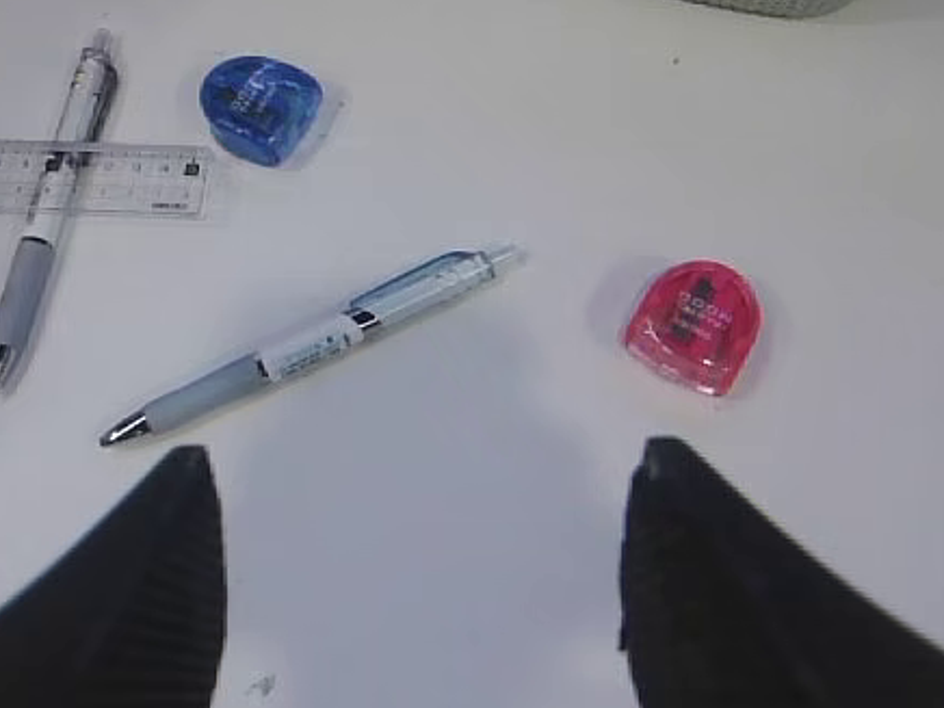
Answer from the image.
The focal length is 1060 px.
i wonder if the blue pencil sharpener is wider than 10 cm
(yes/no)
no
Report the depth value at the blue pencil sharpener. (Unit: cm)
38.3 cm
